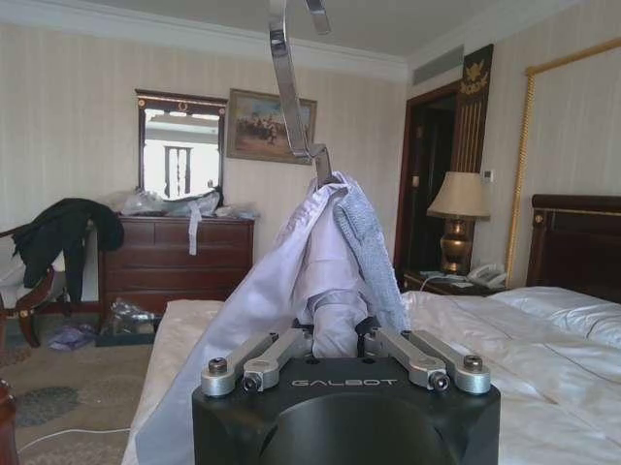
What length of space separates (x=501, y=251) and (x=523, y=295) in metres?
0.765

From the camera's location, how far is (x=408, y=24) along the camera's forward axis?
3.115 meters

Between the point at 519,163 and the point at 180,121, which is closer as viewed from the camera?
the point at 519,163

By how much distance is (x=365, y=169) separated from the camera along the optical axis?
3.917 m

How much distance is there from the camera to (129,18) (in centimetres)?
313.8

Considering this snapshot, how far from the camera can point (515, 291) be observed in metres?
2.039

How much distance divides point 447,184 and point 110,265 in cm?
258.7

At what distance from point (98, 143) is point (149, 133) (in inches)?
16.71

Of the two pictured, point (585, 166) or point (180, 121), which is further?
point (180, 121)

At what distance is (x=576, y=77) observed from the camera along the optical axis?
216.1 centimetres

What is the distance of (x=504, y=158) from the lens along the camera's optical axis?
2.664 m

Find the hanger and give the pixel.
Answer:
[292, 92]

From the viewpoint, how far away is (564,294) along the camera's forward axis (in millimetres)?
1962

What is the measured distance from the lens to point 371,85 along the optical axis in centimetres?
382.2

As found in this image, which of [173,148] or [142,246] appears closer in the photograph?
[142,246]

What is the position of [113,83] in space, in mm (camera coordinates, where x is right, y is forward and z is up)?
(-1663, 3160, 1285)

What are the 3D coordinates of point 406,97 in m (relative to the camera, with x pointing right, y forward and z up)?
(0.968, 3.937, 1.452)

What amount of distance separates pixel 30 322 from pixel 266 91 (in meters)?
2.618
